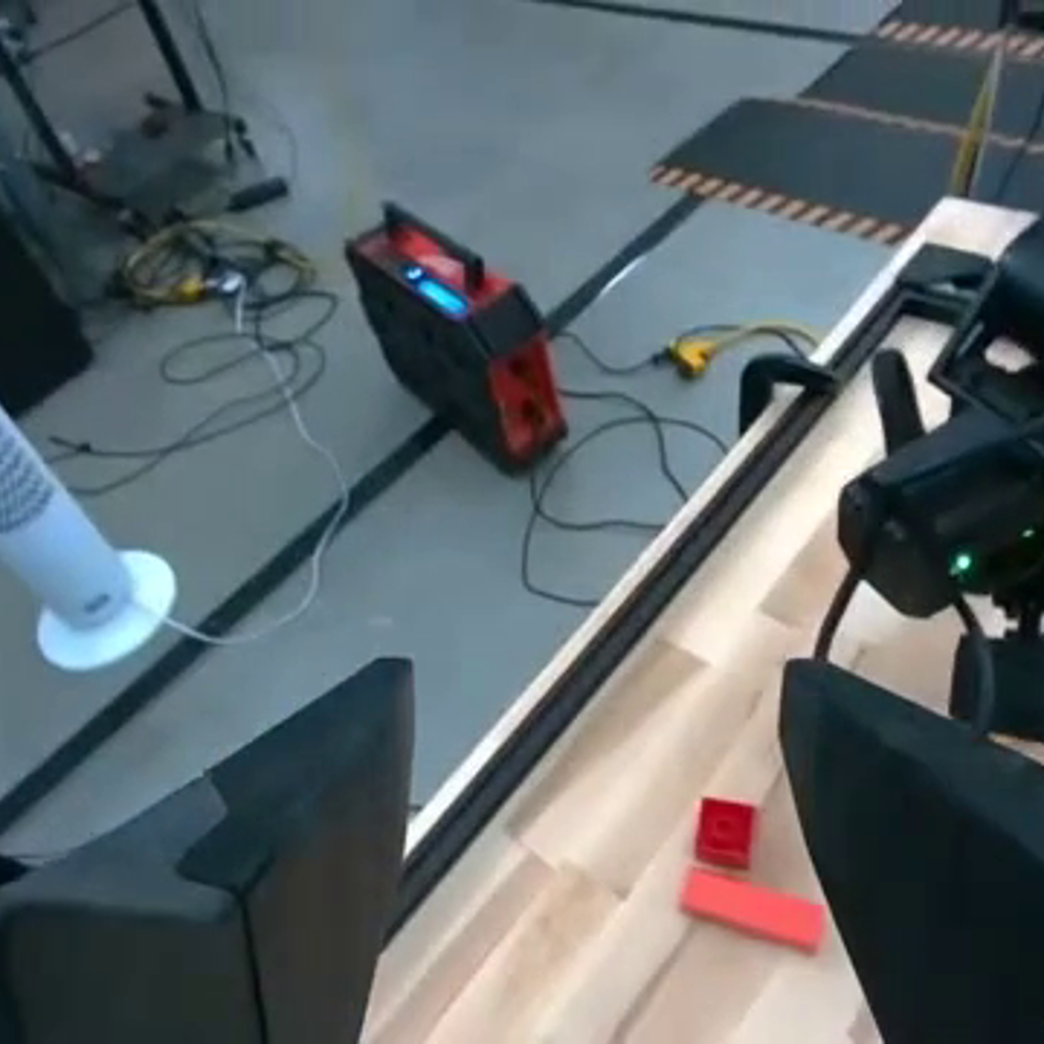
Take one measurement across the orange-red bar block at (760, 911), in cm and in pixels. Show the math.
Physical size ≈ 7.6 cm
Edges: (683, 888), (821, 930)
Size in pixels = √((821 - 683)² + (930 - 888)²) = 144 px
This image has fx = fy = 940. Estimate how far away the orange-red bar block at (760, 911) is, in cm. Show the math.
Depth = focal length × physical size / size in pixels = 940 × 7.6 / 144 = 49.6 cm
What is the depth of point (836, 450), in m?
0.734
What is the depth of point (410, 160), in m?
3.049
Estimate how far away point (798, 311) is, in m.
2.151
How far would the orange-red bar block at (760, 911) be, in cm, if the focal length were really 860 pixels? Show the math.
Depth = focal length × physical size / size in pixels = 860 × 7.6 / 144 = 45.4 cm
